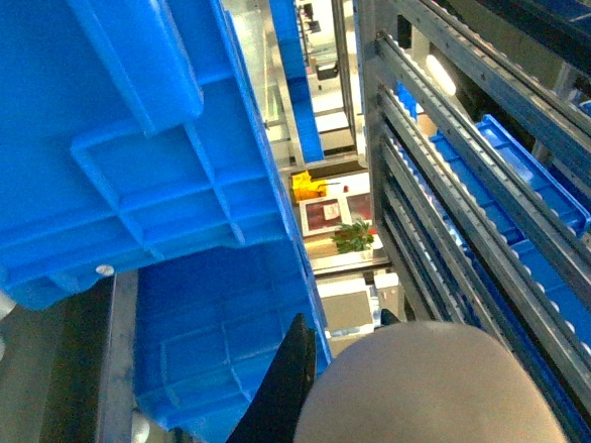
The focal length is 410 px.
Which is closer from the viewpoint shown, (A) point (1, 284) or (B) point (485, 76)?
(A) point (1, 284)

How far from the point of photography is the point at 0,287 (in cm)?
20.2

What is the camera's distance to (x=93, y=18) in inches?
4.87

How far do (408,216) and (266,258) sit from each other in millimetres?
813

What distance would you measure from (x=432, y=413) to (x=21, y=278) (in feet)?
0.714

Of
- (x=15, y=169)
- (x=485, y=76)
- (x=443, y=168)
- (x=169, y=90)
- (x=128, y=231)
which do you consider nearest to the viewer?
(x=169, y=90)

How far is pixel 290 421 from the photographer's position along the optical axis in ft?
0.237

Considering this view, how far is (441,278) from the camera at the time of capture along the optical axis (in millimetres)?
991

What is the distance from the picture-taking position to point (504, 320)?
0.767 m

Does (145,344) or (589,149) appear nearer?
(145,344)

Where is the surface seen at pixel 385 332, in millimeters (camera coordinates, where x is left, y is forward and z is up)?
(-18, 81, -23)

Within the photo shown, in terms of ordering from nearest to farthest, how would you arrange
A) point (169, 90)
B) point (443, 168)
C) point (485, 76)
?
point (169, 90)
point (485, 76)
point (443, 168)

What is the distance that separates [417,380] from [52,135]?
0.539 feet

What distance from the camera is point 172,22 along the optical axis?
0.140m

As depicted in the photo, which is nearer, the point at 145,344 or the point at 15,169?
the point at 15,169

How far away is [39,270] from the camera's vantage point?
0.209 metres

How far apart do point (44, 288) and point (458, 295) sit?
89.6 cm

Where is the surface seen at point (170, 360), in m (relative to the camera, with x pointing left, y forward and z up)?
(0.102, 0.331, -0.115)

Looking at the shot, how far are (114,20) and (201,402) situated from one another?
0.297 metres

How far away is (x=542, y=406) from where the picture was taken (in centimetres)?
6.6

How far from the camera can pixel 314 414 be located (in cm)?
7.1

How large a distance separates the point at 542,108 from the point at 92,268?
1.627 feet

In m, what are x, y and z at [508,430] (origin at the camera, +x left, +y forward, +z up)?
(-0.033, 0.061, -0.033)
